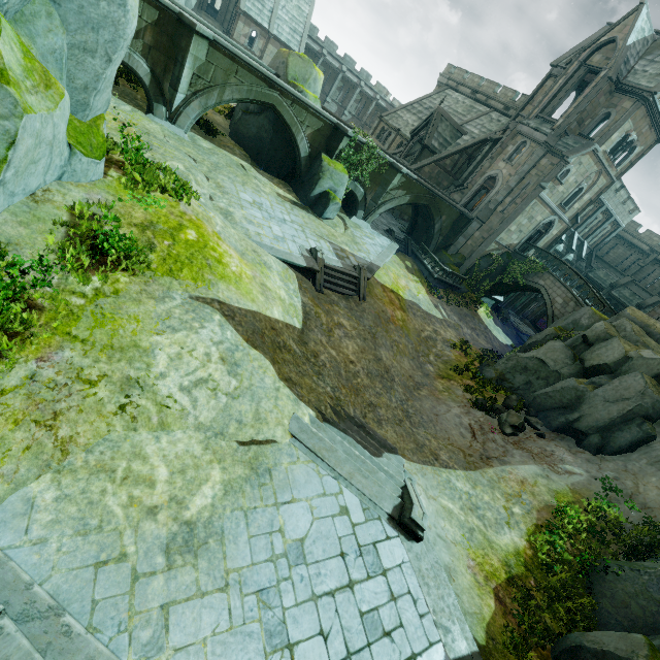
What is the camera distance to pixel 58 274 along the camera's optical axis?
693cm

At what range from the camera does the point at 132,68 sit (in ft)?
52.3

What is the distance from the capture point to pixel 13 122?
6145 mm

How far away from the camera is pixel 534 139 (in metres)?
27.7

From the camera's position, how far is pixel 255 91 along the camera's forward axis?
59.4 feet

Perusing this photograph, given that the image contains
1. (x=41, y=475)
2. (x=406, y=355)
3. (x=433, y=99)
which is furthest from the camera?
(x=433, y=99)

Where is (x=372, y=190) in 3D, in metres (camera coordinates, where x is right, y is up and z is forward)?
(3.23, 10.55, 24.92)

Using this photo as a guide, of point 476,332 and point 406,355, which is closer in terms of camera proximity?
point 406,355

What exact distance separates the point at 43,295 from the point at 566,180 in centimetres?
3482

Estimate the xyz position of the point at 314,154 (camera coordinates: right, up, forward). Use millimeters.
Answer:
(-1049, 11539, 21656)

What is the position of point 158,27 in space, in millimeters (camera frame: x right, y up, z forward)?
(-7967, 14044, 15312)

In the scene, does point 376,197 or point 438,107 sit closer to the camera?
point 376,197

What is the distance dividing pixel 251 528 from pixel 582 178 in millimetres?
35370

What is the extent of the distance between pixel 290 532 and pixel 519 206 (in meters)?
30.5

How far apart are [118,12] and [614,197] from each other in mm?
44087

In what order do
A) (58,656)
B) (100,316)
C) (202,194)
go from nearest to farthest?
1. (58,656)
2. (100,316)
3. (202,194)

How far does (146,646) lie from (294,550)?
8.66 feet

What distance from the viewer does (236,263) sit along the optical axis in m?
11.5

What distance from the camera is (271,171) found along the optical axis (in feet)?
73.0

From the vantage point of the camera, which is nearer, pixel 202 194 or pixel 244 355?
pixel 244 355

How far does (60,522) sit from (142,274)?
5372mm

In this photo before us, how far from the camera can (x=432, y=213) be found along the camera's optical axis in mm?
28234

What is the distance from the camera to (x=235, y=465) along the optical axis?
22.9ft
